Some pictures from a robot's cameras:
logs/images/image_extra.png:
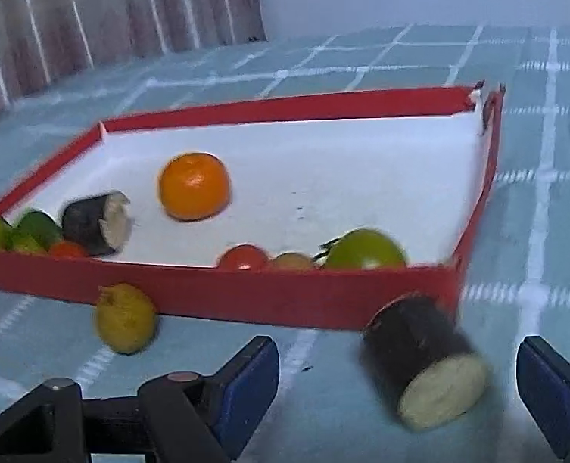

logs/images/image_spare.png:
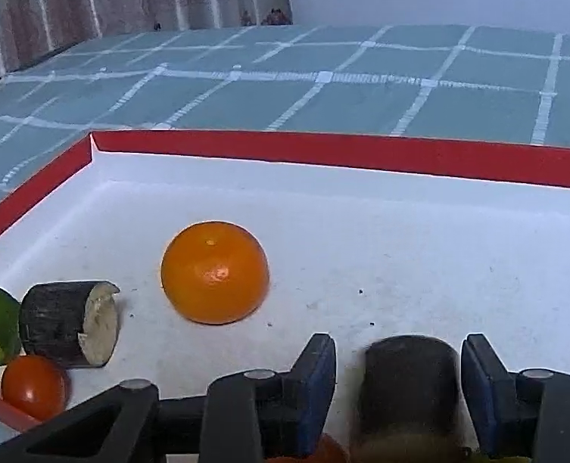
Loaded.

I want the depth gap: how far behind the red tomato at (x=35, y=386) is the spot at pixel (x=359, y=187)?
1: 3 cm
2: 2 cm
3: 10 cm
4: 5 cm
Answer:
3
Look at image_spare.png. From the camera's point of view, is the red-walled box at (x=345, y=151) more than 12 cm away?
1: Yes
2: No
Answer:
1
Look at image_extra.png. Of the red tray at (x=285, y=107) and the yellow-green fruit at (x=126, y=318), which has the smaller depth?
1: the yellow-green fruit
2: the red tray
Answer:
1
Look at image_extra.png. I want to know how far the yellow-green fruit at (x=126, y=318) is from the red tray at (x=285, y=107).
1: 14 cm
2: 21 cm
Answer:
2
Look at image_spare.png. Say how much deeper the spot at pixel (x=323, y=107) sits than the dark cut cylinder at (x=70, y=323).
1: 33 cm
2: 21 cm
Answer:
2
